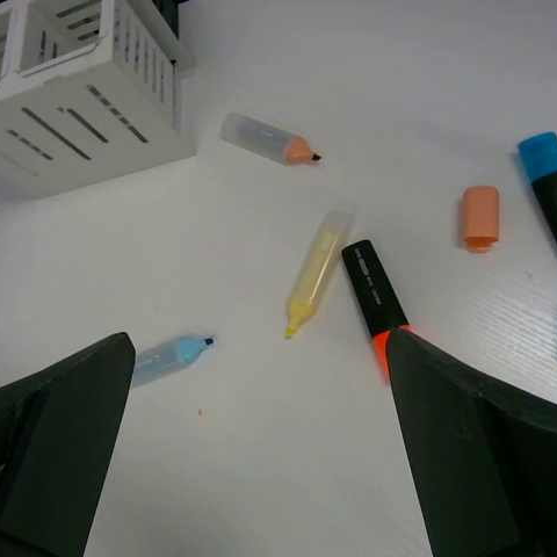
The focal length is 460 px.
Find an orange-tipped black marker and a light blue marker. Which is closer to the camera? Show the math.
Orange-tipped black marker: at (371, 291), depth ≈ 32.4 cm
Light blue marker: at (168, 359), depth ≈ 36.2 cm
Compare the depths: 32.4 < 36.2
Closer to the camera: orange-tipped black marker
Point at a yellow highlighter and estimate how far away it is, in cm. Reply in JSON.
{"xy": [317, 268], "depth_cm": 34.6}
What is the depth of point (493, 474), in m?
0.077
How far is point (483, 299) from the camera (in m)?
0.312
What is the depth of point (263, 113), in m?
0.423
